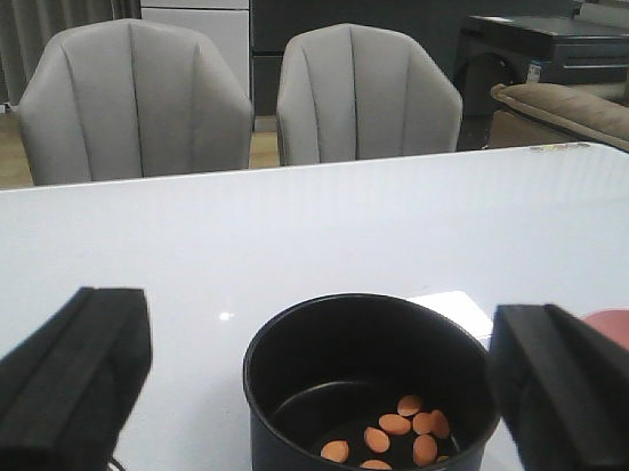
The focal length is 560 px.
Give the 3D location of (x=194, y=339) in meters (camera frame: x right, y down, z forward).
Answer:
(-0.112, 0.097, 0.533)

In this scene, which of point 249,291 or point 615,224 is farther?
point 615,224

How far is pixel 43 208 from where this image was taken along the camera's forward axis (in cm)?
76.4

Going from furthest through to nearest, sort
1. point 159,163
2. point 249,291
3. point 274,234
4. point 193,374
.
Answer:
point 159,163 → point 274,234 → point 249,291 → point 193,374

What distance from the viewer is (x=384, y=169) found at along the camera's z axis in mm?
939

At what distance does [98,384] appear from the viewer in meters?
0.09

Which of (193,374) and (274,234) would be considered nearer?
(193,374)

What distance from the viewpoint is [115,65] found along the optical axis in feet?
4.11

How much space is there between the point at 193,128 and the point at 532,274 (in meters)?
0.89

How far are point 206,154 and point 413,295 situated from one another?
82.2cm

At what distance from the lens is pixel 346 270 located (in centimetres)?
65.4

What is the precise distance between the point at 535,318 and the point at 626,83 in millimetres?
2085

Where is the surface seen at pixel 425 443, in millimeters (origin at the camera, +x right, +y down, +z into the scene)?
(82, 152, 423)

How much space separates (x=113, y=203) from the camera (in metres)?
0.79

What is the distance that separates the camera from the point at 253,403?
1.123 ft

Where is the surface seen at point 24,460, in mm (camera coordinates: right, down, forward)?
(-36, 28, 72)

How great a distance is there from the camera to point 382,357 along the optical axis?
18.24 inches

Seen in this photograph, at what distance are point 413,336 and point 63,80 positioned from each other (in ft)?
3.42

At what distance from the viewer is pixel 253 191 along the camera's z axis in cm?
84.0

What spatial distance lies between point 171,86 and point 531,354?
1295 millimetres

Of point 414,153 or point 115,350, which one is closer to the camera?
point 115,350

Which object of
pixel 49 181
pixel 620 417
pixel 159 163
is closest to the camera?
pixel 620 417

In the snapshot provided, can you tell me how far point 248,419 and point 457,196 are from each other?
52.4 cm
